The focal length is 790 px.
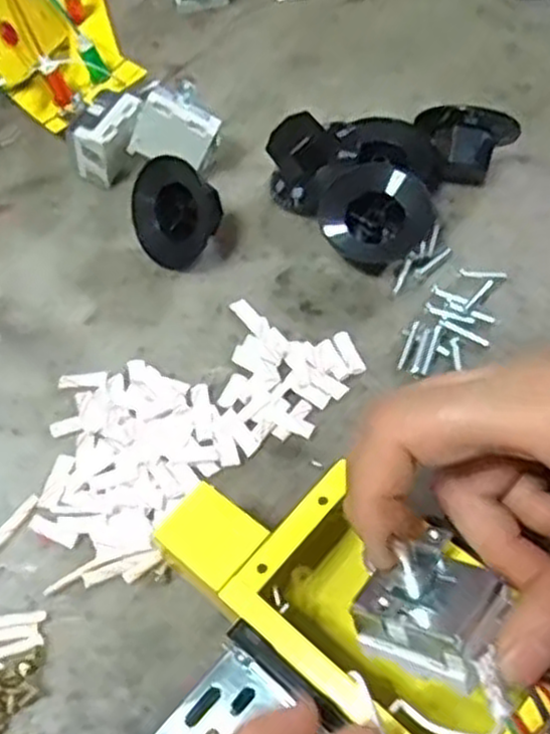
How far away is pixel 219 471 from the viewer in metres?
0.308

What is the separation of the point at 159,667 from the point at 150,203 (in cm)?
20.7

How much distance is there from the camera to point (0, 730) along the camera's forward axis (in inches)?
9.93

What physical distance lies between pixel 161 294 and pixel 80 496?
0.347 ft

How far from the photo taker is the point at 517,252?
1.213 ft

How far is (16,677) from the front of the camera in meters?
0.261

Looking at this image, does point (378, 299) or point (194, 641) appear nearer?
point (194, 641)

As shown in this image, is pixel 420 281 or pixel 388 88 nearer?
pixel 420 281

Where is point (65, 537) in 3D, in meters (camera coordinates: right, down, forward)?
(-0.079, 0.064, 0.292)

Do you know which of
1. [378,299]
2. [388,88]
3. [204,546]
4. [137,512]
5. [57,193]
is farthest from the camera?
[388,88]

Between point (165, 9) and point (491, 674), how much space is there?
42.0 centimetres

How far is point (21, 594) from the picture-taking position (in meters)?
0.282

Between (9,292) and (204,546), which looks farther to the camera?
(9,292)

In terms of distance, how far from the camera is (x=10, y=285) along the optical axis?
366 mm

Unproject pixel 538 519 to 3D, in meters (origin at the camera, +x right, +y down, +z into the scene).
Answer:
(0.080, 0.047, 0.240)

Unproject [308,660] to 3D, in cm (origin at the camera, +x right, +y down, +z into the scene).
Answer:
(1.0, 8.7, 22.9)

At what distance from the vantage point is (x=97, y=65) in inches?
16.35

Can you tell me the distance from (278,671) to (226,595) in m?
0.028

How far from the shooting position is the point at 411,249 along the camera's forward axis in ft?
1.190

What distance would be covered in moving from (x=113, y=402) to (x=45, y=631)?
94 millimetres

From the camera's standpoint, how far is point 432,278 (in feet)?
1.181

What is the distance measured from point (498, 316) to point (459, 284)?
2.2 centimetres

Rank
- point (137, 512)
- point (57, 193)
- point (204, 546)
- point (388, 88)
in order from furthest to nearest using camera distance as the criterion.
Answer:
point (388, 88)
point (57, 193)
point (137, 512)
point (204, 546)
